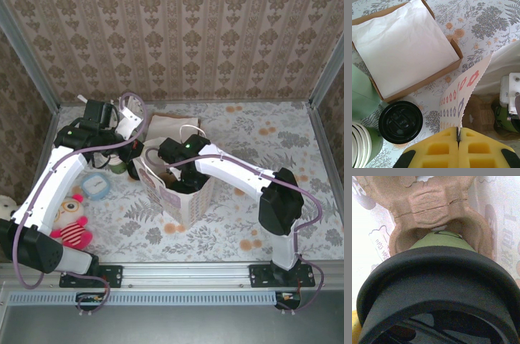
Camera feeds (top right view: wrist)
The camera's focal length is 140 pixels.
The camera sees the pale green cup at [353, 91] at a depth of twenty-one centimetres.
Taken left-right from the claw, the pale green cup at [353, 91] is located sixteen centimetres to the left.
